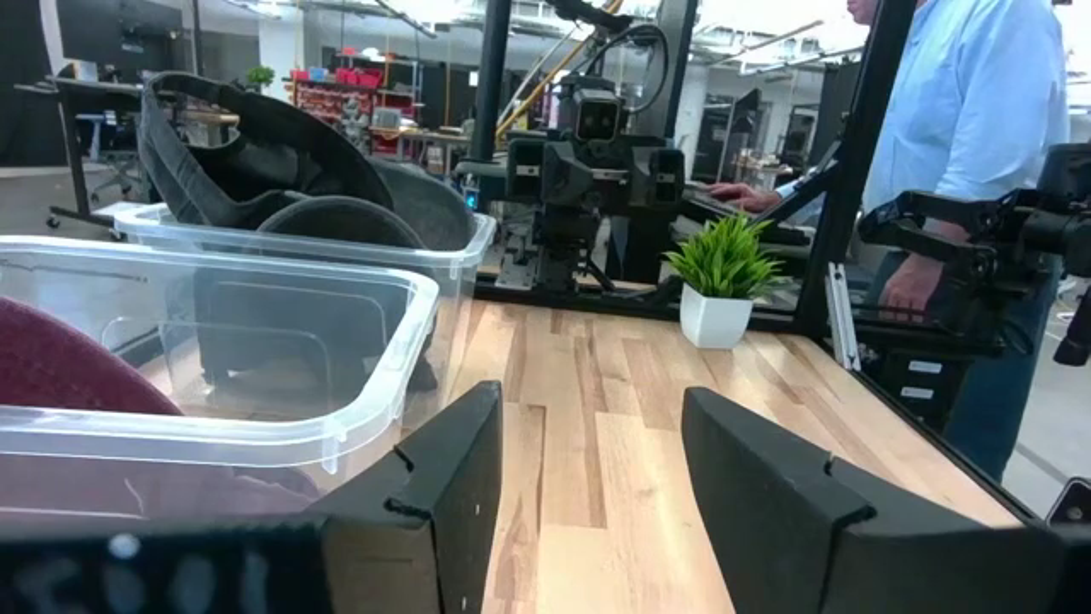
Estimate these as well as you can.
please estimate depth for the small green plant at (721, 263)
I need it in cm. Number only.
65.3
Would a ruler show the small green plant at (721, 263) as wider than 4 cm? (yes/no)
Yes.
